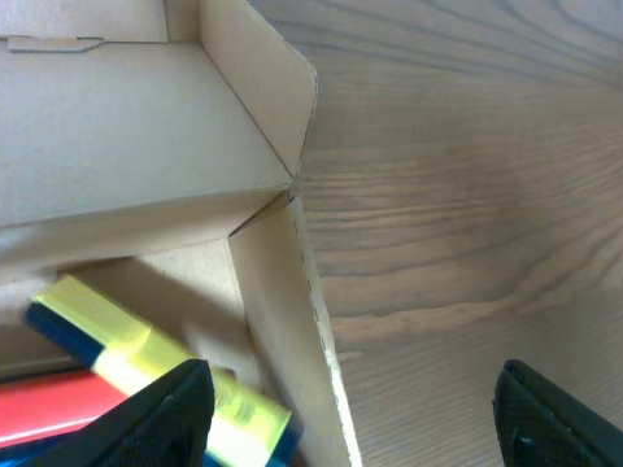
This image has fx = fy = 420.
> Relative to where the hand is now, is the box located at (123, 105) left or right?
Left.
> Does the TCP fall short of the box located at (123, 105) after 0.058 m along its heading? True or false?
True.
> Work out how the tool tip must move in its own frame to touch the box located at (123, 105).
Left 0.086 m, up 0.046 m, forward 0.093 m.
